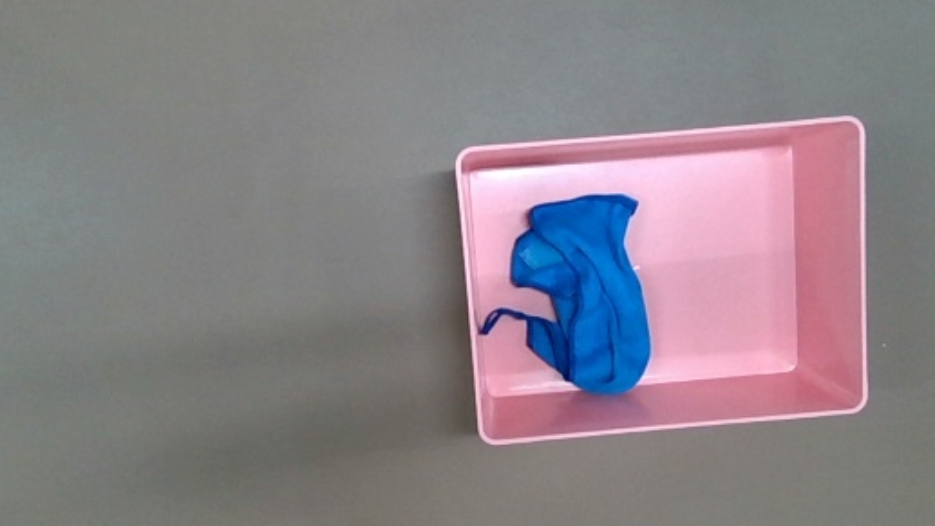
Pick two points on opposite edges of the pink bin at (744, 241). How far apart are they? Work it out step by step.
True span ≈ 33.9 cm
Edges: (468, 297), (863, 262)
Span in the image = √((863 - 468)² + (297 - 262)²) = 397 px
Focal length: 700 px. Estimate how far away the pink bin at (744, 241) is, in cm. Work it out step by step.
Depth = focal length × true span / span in the image = 700 × 33.9 / 397 = 59.8 cm
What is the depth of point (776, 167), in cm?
64.6
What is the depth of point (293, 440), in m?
0.676
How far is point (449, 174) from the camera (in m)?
0.644
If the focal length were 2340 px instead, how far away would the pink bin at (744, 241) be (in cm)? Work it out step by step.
Depth = focal length × true span / span in the image = 2340 × 33.9 / 397 = 199.8 cm
